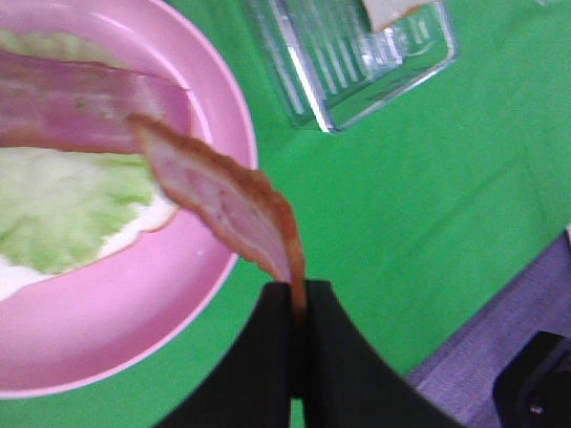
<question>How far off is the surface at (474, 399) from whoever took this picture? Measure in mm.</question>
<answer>It's about 1442 mm away.</answer>
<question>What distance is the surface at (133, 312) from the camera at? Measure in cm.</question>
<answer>I'd estimate 30 cm.</answer>
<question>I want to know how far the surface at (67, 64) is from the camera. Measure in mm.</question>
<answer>Maybe 249 mm.</answer>
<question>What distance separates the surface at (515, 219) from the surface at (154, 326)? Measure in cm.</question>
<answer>I get 36 cm.</answer>
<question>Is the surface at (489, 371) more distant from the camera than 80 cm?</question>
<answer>Yep</answer>
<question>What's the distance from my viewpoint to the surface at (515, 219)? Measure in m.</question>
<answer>I'd say 0.50 m.</answer>
